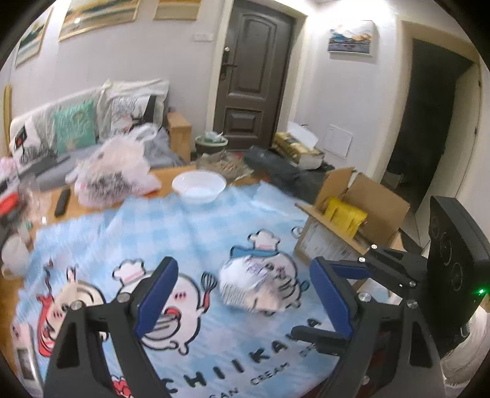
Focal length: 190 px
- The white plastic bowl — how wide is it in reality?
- 140 millimeters
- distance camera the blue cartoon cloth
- 199 millimeters
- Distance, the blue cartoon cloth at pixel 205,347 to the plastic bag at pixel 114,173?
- 387 millimeters
